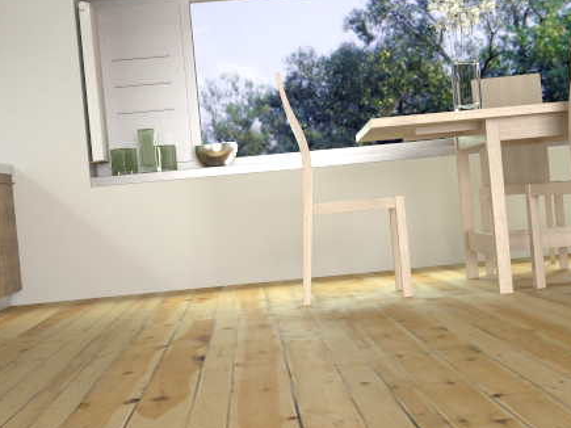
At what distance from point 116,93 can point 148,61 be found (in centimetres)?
28

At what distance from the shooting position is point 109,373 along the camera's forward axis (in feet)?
11.3

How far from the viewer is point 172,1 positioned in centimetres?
710

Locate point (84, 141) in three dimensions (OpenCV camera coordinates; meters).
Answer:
(-1.15, -0.42, 6.72)

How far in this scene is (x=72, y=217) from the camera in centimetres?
672

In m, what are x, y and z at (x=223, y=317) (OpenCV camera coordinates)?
(-0.26, 0.43, 4.87)

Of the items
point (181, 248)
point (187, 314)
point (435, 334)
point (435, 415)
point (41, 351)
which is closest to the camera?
point (435, 415)

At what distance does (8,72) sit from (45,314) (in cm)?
160

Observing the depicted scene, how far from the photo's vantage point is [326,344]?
365 cm

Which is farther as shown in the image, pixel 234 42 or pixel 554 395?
pixel 234 42

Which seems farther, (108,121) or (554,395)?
(108,121)

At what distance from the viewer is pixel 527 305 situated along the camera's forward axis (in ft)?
13.9

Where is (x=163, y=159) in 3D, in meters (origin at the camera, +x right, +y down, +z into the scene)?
(-0.72, -0.32, 6.91)

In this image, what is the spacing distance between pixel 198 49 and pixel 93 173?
1.01 metres

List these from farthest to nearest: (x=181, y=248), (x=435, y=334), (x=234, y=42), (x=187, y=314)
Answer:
(x=234, y=42) → (x=181, y=248) → (x=187, y=314) → (x=435, y=334)

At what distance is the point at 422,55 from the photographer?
7.22 m

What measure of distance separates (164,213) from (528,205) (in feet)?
8.36

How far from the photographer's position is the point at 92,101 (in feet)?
22.1

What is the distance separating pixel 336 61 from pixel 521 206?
1.45 m

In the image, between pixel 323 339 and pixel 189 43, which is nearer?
pixel 323 339

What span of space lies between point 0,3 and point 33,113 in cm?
65

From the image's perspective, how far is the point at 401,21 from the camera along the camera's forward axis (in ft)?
23.7

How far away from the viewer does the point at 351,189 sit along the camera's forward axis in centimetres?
678
